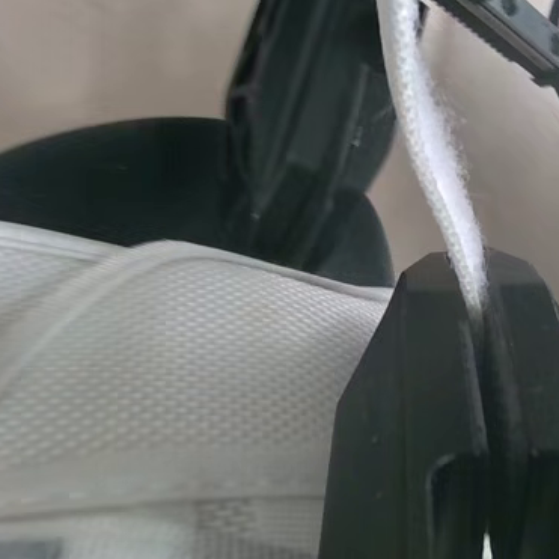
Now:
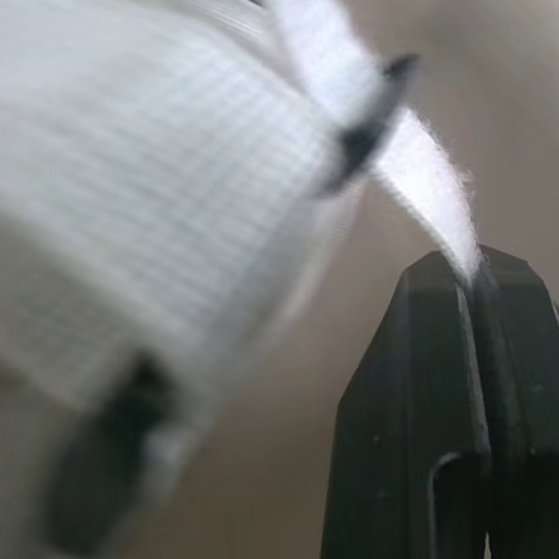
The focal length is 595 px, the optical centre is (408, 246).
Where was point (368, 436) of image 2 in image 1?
on the gripper
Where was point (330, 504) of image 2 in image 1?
on the gripper
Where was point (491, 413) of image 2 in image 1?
on the gripper
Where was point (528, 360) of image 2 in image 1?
on the gripper
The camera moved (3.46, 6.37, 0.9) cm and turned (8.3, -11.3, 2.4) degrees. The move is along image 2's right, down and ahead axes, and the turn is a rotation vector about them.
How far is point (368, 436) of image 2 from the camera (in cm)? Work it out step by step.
Match in image 1: it moves with the camera, so can't triangulate
Depth ~ 6.0 cm
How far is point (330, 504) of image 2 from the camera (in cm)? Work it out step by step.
Match in image 1: it moves with the camera, so can't triangulate
Depth ~ 5.7 cm
